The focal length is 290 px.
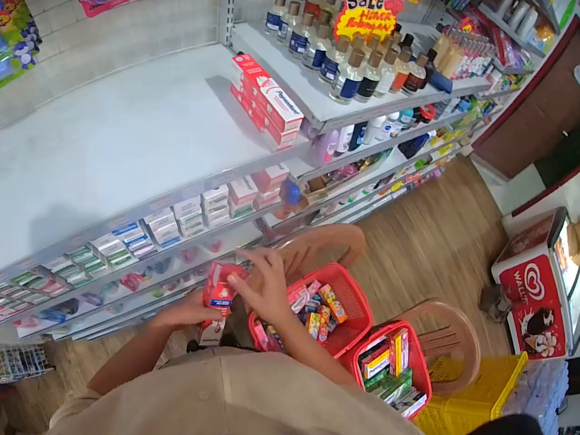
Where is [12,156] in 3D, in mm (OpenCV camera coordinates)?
(-489, -124, 319)

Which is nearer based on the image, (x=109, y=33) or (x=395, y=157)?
(x=109, y=33)

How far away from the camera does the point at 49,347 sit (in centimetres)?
99.5

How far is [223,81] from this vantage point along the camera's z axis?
48.7cm

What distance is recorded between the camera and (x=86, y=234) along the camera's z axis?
314 mm

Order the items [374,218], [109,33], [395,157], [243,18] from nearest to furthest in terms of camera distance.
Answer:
1. [109,33]
2. [243,18]
3. [395,157]
4. [374,218]

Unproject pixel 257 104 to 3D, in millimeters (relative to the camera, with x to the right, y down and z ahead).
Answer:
(-44, -175, 414)

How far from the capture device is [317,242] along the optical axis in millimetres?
843

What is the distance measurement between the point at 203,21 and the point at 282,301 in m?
0.607

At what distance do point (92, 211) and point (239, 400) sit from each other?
30.9cm

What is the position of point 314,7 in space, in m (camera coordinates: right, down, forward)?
(0.092, -0.495, 0.544)

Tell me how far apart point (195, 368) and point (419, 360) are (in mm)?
934

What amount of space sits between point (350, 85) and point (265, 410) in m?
0.466

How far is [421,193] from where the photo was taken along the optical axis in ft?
6.664

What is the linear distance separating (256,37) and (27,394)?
197.3cm

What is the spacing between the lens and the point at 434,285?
1727 millimetres

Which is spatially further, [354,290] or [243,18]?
[354,290]

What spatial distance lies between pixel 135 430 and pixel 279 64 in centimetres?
58.5

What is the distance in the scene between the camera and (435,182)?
2.180 metres

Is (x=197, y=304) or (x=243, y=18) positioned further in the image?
(x=243, y=18)

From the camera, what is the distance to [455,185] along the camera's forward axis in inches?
88.52

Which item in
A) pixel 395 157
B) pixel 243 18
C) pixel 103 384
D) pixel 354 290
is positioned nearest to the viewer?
pixel 103 384

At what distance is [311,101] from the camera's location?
45.1cm
